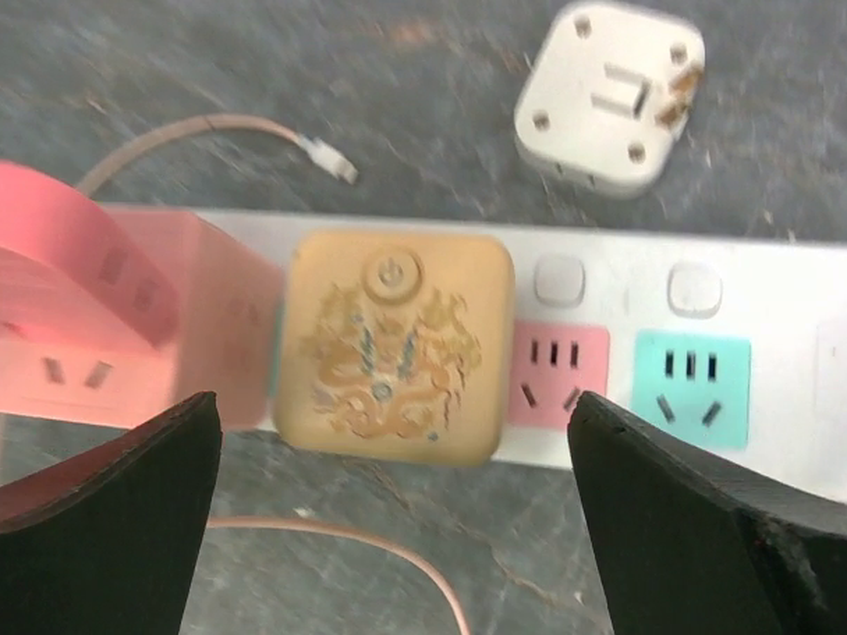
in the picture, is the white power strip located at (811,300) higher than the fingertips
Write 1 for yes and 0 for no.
1
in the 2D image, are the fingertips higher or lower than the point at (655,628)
higher
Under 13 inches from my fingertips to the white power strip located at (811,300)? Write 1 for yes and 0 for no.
1
